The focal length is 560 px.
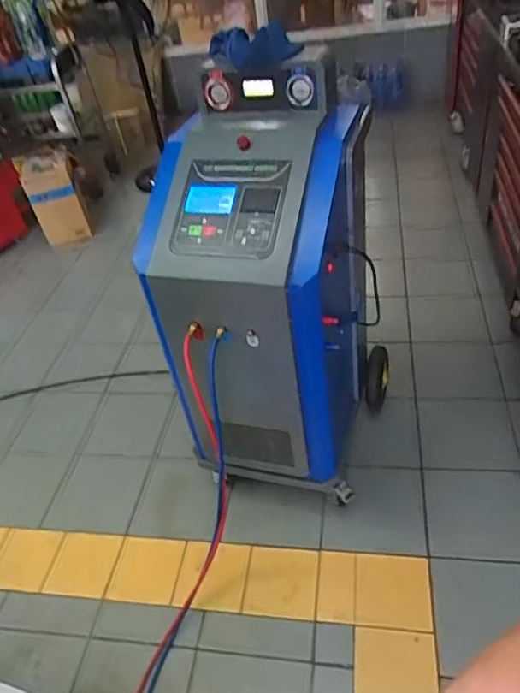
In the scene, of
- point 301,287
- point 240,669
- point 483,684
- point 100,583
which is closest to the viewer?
point 483,684

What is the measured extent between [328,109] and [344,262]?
34.3 cm

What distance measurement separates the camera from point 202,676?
140.6cm

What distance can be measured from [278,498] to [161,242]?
35.44 inches

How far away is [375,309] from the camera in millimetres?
1572

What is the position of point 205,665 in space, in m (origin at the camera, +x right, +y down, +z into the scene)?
(-0.138, 0.811, 1.413)

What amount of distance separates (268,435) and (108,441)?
89.2cm

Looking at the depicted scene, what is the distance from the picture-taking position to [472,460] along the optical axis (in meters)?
1.760

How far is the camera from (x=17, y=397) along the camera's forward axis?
2.203 meters

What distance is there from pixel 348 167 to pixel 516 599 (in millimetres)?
1143

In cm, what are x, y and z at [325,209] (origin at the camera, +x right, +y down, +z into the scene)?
(14.4, -30.3, 122.4)

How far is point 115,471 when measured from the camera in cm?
188.0

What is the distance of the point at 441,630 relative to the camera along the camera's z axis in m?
1.397

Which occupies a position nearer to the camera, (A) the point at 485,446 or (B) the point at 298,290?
(B) the point at 298,290

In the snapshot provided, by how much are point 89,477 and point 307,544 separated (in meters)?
0.759

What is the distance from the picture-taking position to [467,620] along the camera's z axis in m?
1.404

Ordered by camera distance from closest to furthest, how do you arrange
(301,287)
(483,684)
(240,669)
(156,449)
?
(483,684)
(301,287)
(240,669)
(156,449)

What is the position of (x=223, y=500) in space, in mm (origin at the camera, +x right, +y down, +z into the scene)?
(-111, 468, 1691)

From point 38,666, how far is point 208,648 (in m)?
0.469

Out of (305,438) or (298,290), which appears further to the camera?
(305,438)

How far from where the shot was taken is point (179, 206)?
1228 mm

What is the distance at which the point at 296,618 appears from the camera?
1.472m
